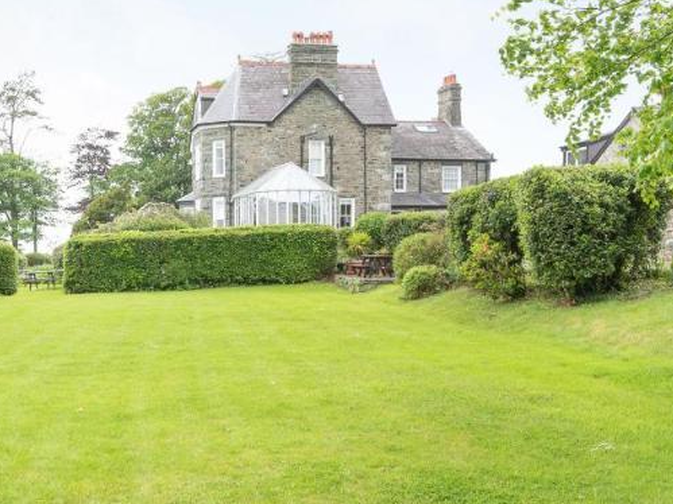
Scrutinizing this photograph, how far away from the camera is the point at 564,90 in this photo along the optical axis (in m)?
7.81

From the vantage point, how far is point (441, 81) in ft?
141

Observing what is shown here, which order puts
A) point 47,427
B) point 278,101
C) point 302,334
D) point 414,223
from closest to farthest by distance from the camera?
point 47,427, point 302,334, point 414,223, point 278,101

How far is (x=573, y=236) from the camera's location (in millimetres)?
13123

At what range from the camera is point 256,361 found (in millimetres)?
8744

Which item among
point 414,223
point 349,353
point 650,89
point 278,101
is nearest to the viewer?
point 650,89

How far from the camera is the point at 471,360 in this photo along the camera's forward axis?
30.2 feet

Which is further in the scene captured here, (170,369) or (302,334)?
(302,334)

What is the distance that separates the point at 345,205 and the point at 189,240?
13.9 meters

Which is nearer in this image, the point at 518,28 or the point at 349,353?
the point at 518,28

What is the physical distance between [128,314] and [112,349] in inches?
193

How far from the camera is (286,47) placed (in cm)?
3547

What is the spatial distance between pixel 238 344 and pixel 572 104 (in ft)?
18.1

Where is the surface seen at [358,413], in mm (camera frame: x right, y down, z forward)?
(115, 1498, 6371)

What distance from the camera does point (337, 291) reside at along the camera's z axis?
20.6m

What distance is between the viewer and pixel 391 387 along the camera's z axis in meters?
7.39

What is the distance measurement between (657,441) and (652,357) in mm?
4129

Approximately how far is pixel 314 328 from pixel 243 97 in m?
24.0

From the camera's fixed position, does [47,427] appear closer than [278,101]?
Yes

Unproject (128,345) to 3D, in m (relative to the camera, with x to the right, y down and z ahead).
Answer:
(-3.29, 1.46, 9.89)

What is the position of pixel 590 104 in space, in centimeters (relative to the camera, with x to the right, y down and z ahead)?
(260, -161, 798)

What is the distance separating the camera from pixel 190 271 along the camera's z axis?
2259 cm

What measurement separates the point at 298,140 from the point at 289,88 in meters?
3.08
